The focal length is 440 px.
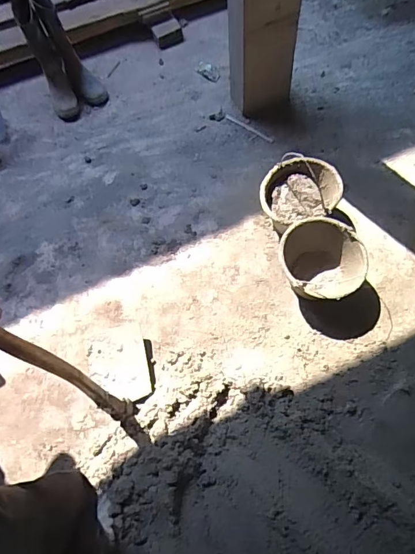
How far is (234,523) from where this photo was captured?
1.068 meters

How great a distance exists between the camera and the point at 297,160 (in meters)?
1.391

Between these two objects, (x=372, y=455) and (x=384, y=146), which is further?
(x=384, y=146)

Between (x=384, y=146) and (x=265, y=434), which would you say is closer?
(x=265, y=434)

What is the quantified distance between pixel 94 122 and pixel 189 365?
3.419 feet

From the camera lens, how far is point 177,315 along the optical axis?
4.539 feet

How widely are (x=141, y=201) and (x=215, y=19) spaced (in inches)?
36.68

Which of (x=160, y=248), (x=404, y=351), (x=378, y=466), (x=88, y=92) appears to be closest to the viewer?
(x=378, y=466)

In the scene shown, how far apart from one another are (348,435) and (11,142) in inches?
61.56

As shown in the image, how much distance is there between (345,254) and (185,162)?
67.4cm

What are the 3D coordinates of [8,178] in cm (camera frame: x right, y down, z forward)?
(-71.9, -35.5, 168.0)

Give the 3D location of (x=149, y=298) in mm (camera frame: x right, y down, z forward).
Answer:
(-179, 71, 1409)

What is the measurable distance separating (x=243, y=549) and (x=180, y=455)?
0.871 ft

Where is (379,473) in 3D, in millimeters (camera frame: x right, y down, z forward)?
(447, 511, 1107)

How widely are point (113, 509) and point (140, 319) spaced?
0.530m

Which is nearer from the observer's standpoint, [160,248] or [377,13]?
[160,248]

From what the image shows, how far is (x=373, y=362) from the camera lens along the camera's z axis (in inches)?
49.98

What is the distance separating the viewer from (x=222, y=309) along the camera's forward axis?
1.382 metres

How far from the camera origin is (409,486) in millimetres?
1102

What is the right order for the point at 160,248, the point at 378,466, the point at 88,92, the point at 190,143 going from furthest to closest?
the point at 88,92 > the point at 190,143 > the point at 160,248 > the point at 378,466

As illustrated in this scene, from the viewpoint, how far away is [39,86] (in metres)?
1.838

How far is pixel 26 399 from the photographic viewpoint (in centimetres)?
129.4

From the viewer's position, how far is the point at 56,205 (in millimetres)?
1597
